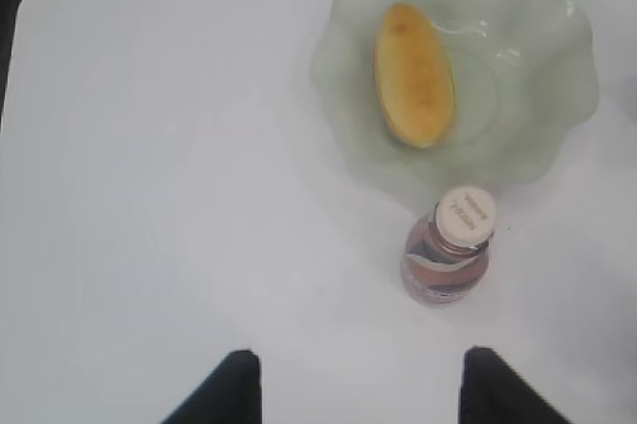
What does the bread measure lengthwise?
11.8 cm

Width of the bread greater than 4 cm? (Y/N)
Y

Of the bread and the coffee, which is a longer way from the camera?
The bread

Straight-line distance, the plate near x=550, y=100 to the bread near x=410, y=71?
11.8 cm

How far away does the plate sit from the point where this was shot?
49.6 cm

